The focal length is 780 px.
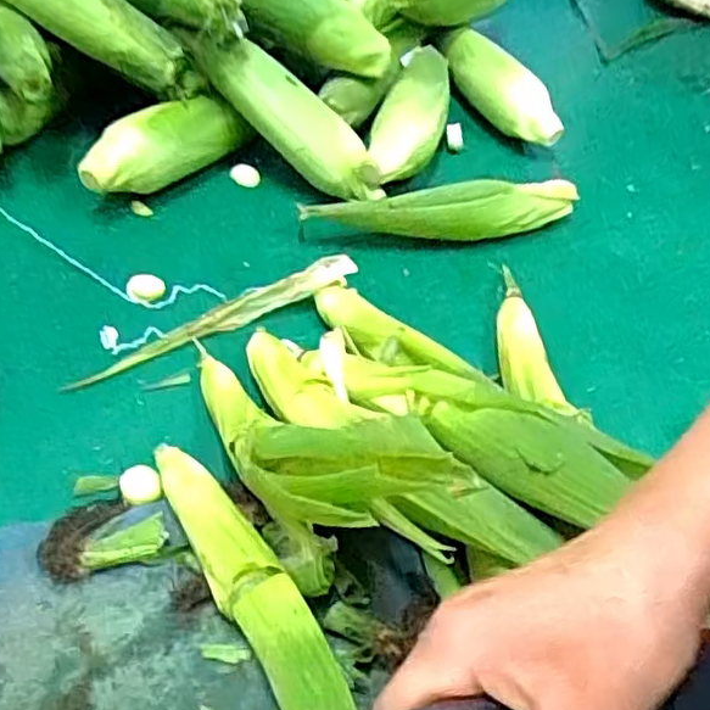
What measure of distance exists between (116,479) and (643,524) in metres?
0.351

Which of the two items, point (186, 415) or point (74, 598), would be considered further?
point (186, 415)

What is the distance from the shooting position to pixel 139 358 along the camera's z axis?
572mm

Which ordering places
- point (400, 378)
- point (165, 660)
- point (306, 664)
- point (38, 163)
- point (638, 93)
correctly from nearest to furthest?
point (306, 664)
point (165, 660)
point (400, 378)
point (38, 163)
point (638, 93)

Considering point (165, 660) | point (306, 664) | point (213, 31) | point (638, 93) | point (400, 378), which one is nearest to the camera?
point (306, 664)

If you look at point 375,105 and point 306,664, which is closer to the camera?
point 306,664

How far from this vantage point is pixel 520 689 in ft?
0.754

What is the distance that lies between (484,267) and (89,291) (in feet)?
1.070

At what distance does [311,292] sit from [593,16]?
71.9 cm

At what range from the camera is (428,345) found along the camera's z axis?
1.877 ft

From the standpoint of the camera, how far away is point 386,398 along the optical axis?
52.0cm

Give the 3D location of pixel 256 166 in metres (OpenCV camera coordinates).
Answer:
(-0.091, -0.171, 0.737)

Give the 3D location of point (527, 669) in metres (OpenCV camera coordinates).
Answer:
(0.053, 0.096, 0.230)

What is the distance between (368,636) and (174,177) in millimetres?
451

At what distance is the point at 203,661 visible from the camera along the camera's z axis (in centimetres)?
40.6

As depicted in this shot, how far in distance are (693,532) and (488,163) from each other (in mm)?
586

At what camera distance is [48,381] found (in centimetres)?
55.8

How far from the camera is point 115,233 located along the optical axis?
2.175 ft

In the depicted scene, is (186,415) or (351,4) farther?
(351,4)

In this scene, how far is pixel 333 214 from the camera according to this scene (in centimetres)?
65.6

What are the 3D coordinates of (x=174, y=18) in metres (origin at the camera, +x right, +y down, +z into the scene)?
(-0.150, -0.275, 0.673)

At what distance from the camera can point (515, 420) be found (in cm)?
44.2
